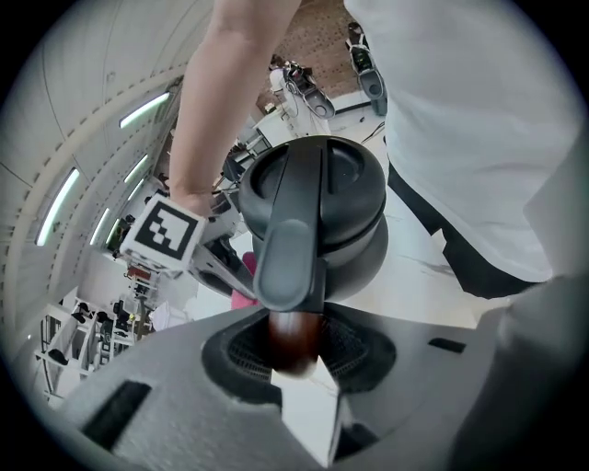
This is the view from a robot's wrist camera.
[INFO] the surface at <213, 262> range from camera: 15.2cm.
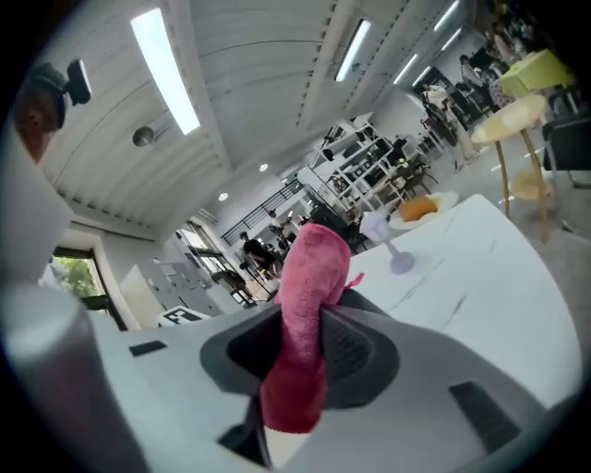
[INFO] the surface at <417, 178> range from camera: 188.0cm.
